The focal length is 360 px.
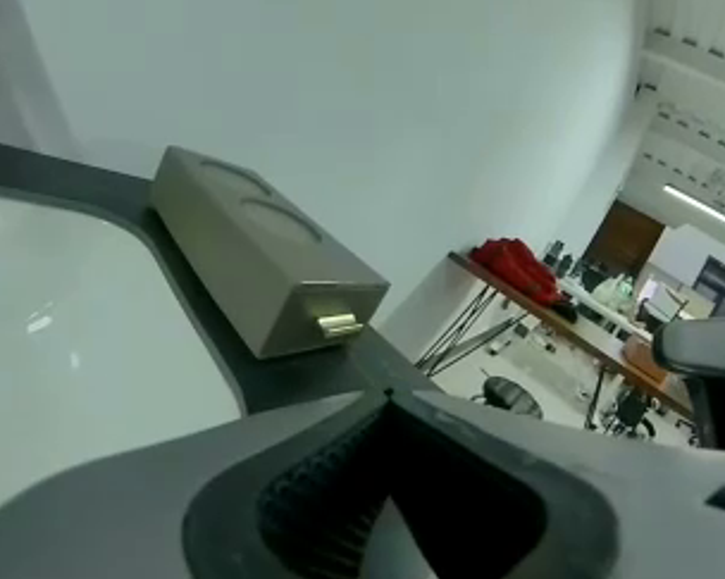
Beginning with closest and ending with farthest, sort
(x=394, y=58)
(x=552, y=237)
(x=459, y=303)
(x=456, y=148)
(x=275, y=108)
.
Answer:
(x=275, y=108)
(x=394, y=58)
(x=456, y=148)
(x=459, y=303)
(x=552, y=237)

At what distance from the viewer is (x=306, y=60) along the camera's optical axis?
1.401 feet

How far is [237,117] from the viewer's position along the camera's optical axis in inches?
16.48

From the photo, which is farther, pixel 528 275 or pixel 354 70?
pixel 528 275

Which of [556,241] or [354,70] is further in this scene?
[556,241]

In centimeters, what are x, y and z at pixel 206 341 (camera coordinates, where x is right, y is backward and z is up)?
(-10.5, -23.7, -3.8)

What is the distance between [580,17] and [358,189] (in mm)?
1120

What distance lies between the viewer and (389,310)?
111.6 cm

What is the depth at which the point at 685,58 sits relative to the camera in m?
1.845

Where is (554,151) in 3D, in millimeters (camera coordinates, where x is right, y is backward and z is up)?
(885, -1431, 611)

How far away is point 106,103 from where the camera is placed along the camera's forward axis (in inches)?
11.87

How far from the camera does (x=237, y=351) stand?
0.243m

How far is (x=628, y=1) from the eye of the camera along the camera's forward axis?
3.910ft

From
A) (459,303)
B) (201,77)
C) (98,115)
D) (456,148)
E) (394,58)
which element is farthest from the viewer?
(459,303)

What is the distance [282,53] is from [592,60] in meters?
1.566

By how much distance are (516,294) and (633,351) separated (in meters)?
0.500

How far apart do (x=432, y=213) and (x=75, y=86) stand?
82.8cm

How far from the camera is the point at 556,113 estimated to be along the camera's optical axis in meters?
1.207

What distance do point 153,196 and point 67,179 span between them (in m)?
0.090

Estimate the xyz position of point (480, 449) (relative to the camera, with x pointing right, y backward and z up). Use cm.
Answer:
(2.6, -7.9, -3.7)

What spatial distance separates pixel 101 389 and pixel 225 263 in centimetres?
11.6

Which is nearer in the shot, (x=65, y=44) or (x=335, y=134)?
(x=65, y=44)

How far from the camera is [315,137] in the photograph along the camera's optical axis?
53.0 cm
